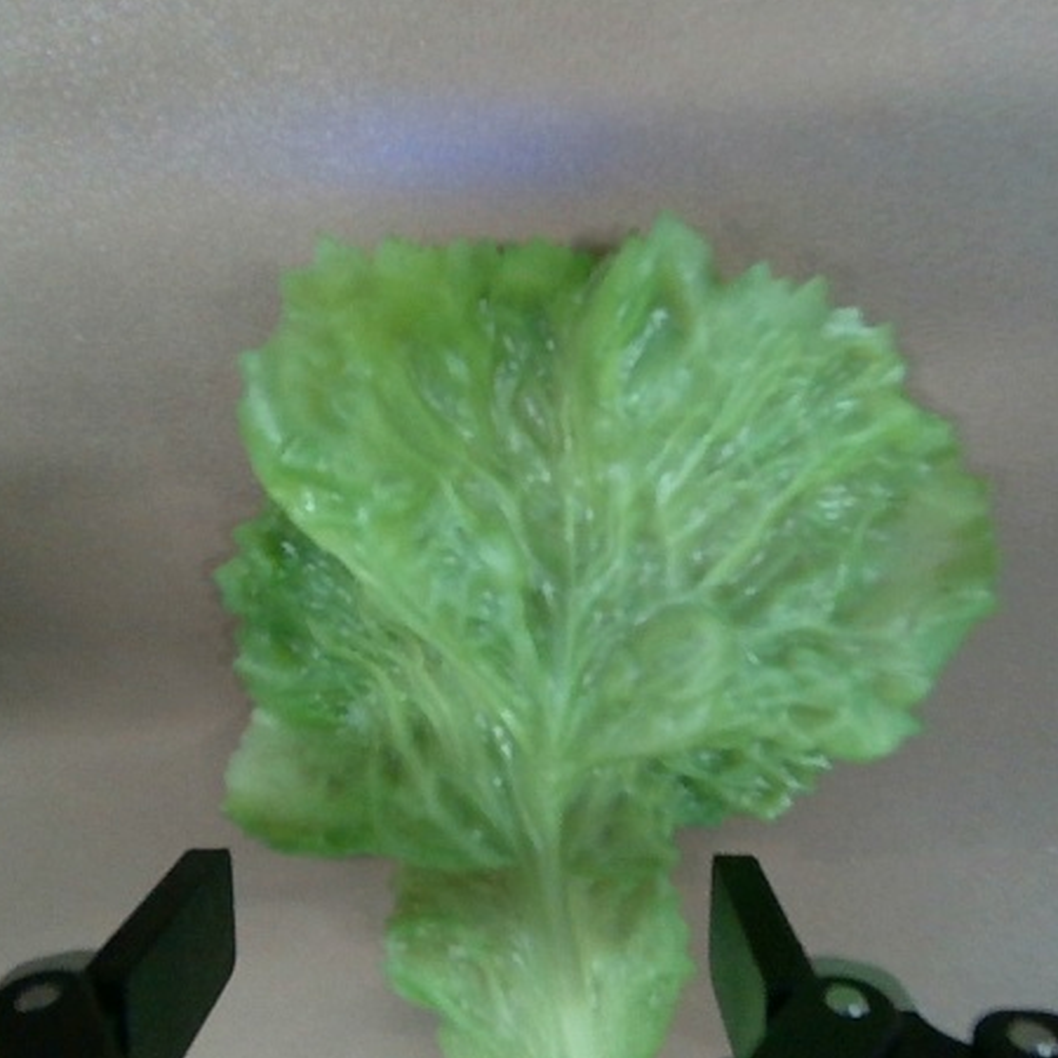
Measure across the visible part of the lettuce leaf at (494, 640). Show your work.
Real size: about 11.3 cm
Endpoints: (326, 856), (778, 279)
Apparent size = sqrt((778 - 326)^2 + (856 - 279)^2) = 733 px
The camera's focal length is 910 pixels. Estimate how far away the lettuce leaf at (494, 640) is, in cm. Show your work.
Depth = focal length * real size / apparent size = 910 * 11.3 / 733 = 14.0 cm
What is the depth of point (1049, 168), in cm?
12.5
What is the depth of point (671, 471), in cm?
12.9
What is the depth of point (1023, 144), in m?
0.124
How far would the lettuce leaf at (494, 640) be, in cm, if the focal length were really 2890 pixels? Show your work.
Depth = focal length * real size / apparent size = 2890 * 11.3 / 733 = 44.6 cm
